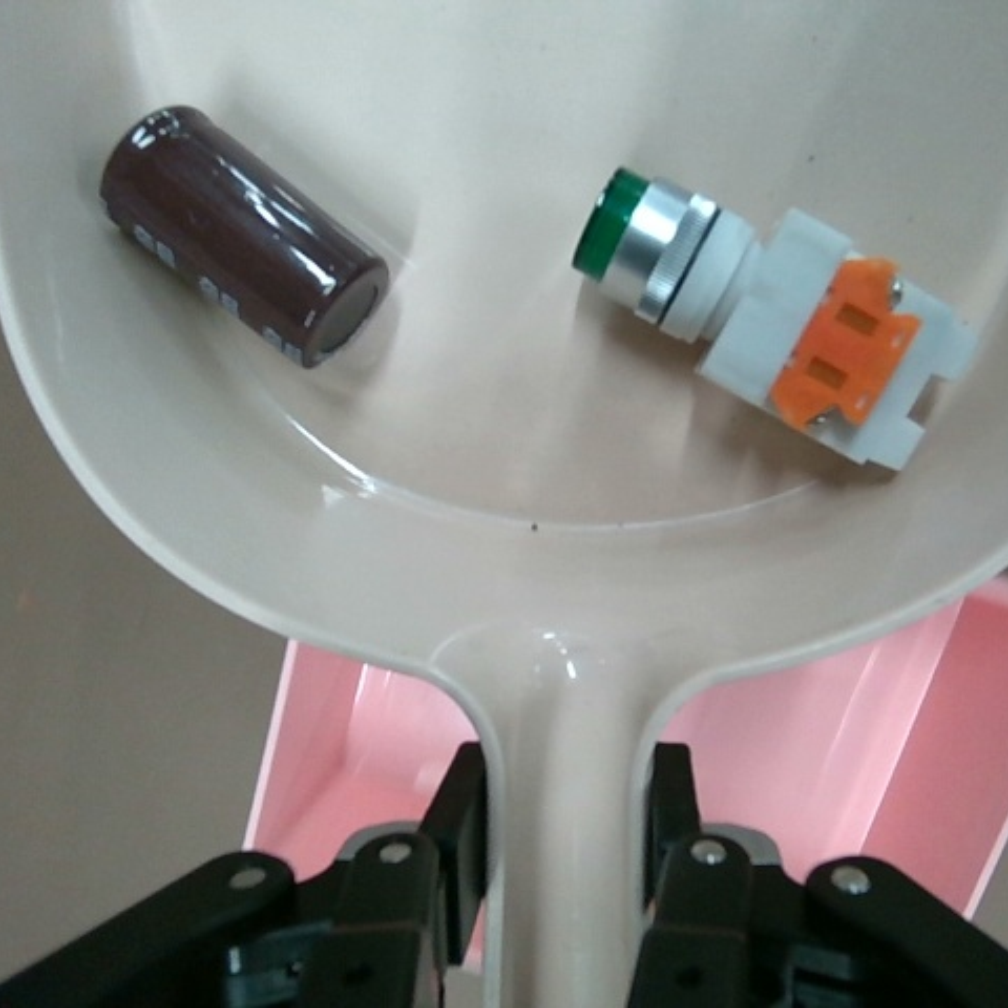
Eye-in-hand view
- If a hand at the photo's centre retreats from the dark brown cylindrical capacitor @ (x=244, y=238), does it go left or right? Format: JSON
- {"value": "right"}
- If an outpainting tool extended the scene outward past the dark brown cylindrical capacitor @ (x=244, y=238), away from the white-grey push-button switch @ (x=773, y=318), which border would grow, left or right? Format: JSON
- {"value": "left"}
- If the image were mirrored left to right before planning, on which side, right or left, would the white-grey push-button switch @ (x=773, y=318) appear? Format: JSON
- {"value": "left"}
